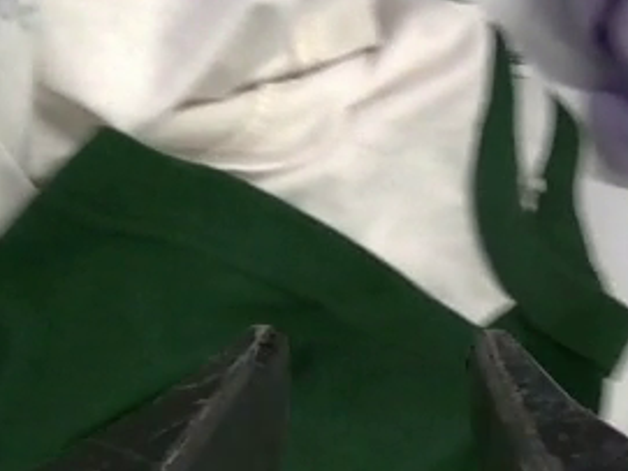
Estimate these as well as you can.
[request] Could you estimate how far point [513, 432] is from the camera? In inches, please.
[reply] ~3.8 inches.
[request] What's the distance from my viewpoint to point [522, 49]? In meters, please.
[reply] ~0.337 meters.
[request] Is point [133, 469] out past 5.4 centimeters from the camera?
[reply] Yes.
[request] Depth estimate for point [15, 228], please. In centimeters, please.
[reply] ~21.5 centimeters.
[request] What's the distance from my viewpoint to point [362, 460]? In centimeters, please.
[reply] ~25.5 centimeters.
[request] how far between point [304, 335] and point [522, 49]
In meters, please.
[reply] ~0.147 meters.
